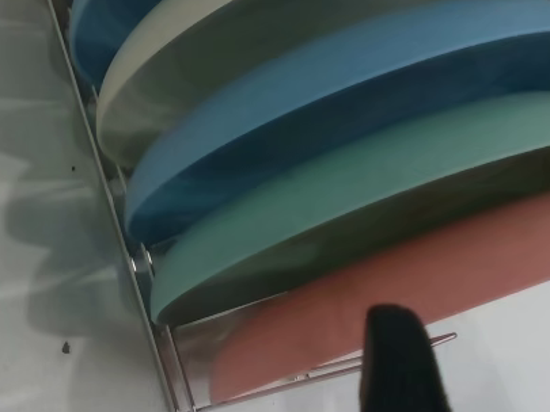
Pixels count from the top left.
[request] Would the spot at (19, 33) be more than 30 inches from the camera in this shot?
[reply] No.
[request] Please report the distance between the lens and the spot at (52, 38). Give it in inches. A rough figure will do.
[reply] About 13 inches.
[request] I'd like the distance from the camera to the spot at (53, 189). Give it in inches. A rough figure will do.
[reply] About 12 inches.
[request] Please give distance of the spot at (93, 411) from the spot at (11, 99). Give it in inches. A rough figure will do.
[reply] About 5 inches.
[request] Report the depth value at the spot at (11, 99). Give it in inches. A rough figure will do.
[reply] About 12 inches.
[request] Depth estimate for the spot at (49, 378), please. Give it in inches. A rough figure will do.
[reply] About 11 inches.
